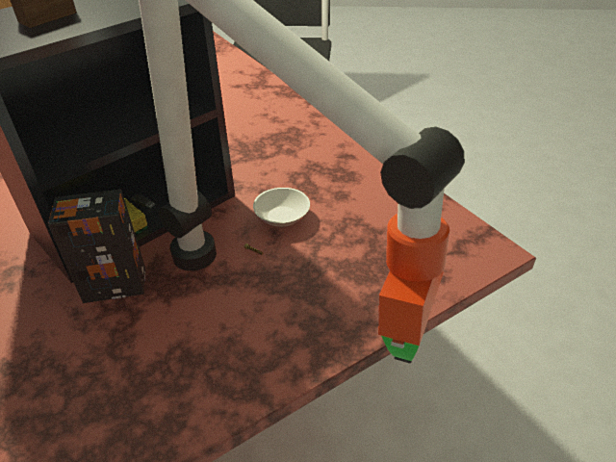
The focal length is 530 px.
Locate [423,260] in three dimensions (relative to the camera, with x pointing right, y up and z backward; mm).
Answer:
(117, -30, -539)

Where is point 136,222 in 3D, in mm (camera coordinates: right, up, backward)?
(-299, 14, -932)

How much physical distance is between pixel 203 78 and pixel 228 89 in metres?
0.516

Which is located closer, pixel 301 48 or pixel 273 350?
pixel 301 48

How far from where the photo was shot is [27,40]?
2.261 ft

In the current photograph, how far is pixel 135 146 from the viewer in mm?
841

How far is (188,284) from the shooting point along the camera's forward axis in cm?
87.4

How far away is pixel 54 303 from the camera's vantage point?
848 millimetres

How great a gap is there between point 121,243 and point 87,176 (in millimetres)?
289

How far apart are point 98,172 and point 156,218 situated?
0.507ft

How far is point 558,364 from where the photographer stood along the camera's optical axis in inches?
64.26

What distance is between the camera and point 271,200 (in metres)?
1.015

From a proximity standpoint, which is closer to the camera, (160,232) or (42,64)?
(42,64)

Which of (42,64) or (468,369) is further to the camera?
(468,369)

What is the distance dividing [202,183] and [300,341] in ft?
1.396

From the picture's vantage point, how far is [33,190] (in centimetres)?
75.9

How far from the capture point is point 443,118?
2.768m
